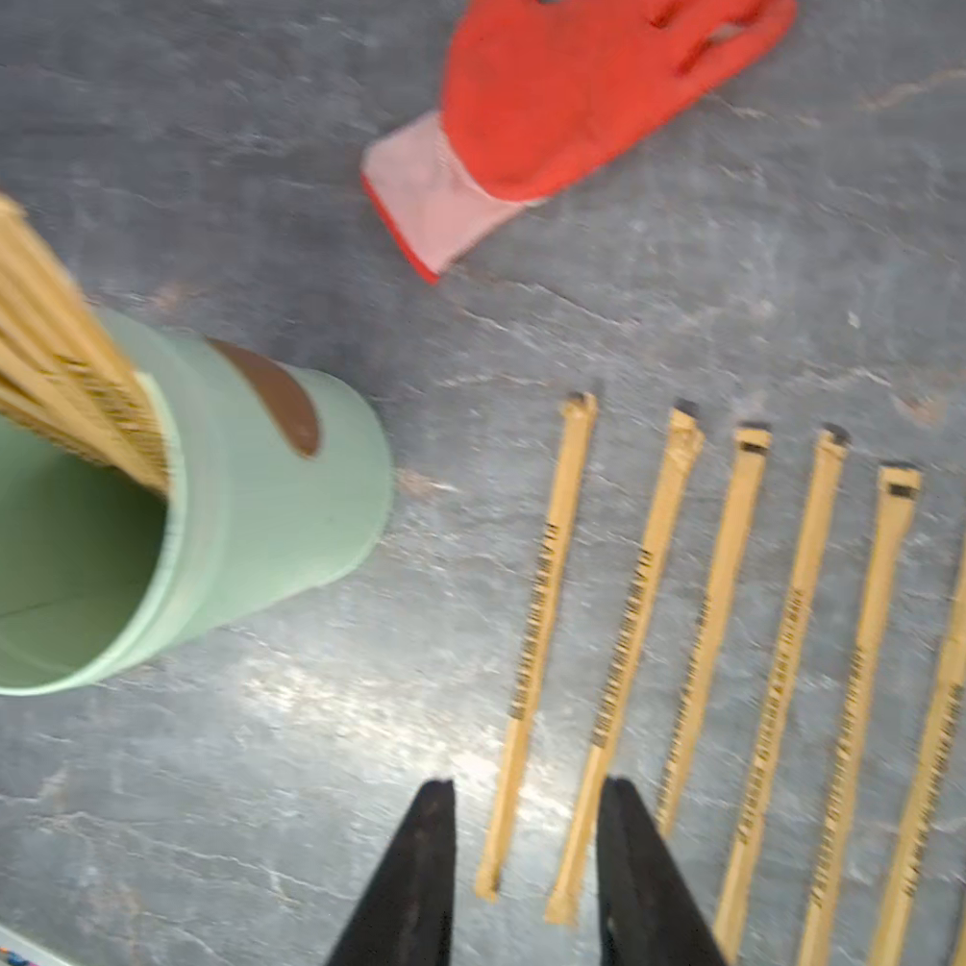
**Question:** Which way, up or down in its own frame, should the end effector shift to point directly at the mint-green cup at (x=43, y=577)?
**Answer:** down

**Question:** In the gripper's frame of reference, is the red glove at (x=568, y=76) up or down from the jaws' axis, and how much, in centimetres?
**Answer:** up 10.0 cm

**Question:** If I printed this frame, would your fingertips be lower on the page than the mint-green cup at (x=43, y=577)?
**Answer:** yes

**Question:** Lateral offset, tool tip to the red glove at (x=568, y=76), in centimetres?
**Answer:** right 2.0 cm

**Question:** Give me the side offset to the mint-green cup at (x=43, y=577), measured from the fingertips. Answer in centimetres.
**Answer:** left 17.3 cm

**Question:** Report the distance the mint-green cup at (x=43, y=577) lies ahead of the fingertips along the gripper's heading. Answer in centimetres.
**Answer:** around 12.6 cm

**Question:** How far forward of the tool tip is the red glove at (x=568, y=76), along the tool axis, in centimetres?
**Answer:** around 28.2 cm

